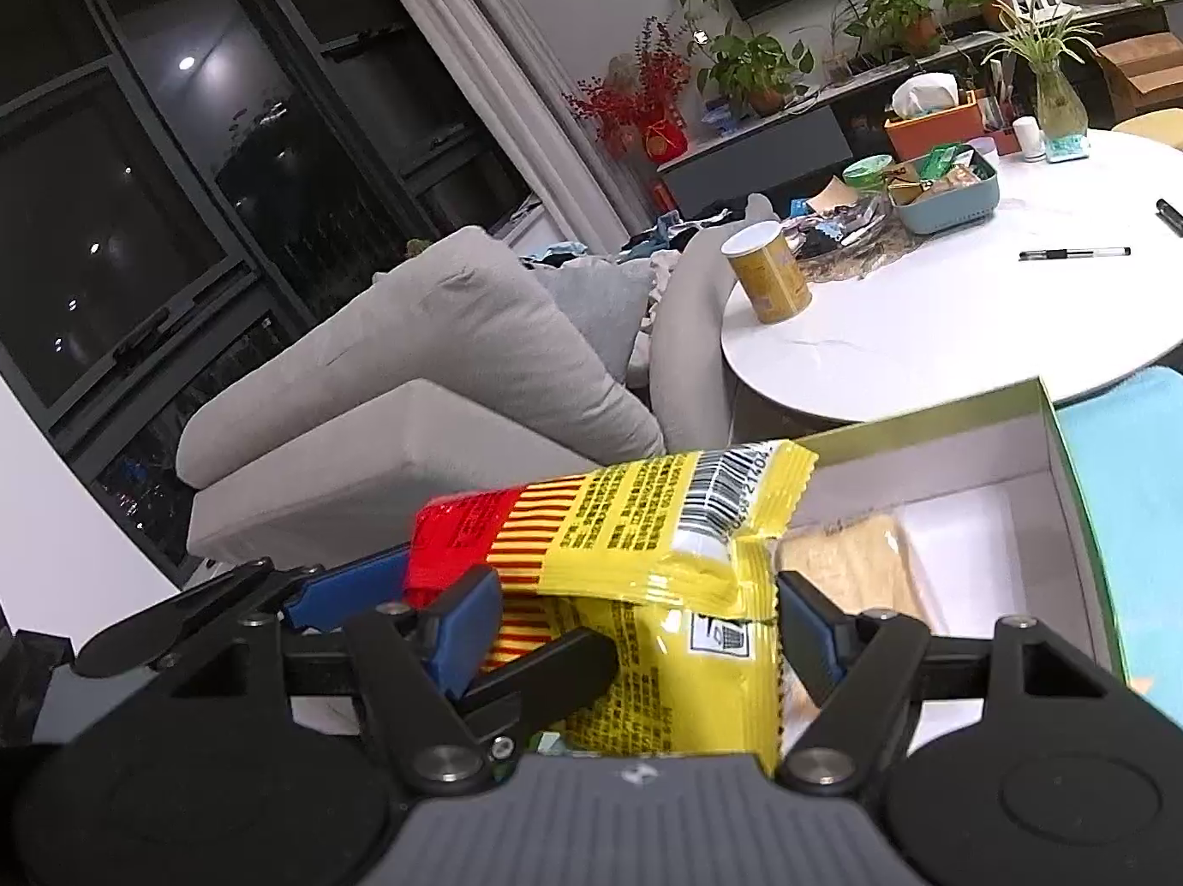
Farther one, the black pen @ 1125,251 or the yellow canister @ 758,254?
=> The yellow canister
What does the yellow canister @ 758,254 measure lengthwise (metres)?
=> 0.132 metres
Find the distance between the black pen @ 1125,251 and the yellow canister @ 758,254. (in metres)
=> 0.459 metres
